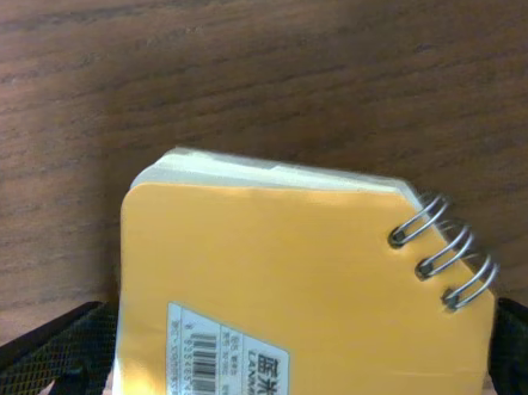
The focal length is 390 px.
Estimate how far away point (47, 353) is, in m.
0.072
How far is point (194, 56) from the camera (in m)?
0.092
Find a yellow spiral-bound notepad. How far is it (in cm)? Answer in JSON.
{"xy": [289, 288], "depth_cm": 7.7}
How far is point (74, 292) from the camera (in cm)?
9.9
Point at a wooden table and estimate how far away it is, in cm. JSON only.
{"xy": [275, 59], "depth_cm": 9.2}
